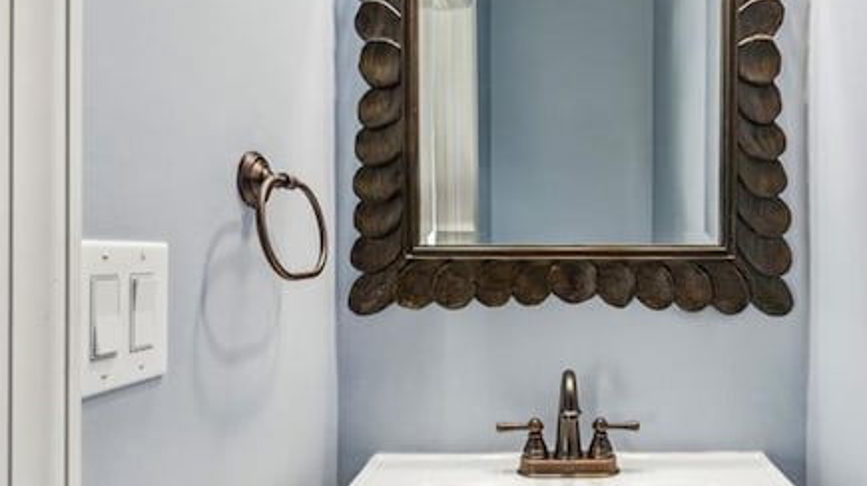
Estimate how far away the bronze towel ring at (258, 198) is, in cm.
84.9
